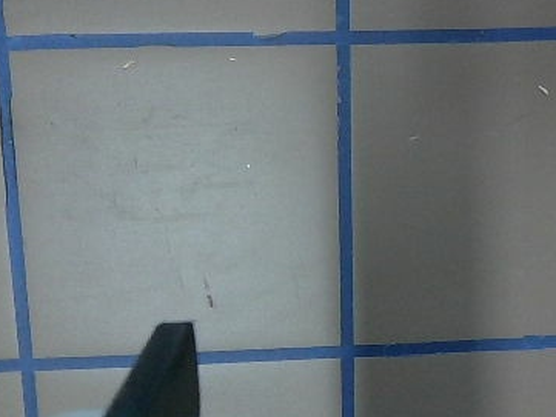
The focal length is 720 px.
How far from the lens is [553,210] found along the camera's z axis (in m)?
0.527

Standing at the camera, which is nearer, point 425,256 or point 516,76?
point 516,76

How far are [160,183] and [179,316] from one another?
0.333 ft

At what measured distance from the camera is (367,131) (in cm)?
52.1

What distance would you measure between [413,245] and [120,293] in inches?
8.68

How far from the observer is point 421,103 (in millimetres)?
514

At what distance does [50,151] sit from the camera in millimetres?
535

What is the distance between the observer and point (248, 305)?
1.818ft

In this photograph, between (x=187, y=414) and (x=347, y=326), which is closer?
(x=187, y=414)

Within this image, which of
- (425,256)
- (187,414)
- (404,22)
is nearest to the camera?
(187,414)

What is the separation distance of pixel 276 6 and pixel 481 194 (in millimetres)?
204

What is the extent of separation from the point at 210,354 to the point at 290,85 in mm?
213

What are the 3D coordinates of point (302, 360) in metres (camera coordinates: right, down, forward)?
(0.020, 0.116, 0.562)

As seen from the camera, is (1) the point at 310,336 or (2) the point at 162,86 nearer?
(2) the point at 162,86

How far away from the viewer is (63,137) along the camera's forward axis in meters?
0.533

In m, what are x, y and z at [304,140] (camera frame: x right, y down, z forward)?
(0.019, -0.049, 0.524)

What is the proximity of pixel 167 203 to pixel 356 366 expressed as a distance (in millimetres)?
190

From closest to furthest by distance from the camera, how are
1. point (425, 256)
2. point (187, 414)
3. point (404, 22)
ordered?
1. point (187, 414)
2. point (404, 22)
3. point (425, 256)

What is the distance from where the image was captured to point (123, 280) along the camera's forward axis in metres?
0.554

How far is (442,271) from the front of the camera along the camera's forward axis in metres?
0.541

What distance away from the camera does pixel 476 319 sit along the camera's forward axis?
54.8 cm

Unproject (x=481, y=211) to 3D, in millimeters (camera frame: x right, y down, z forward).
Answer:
(152, 3, 529)
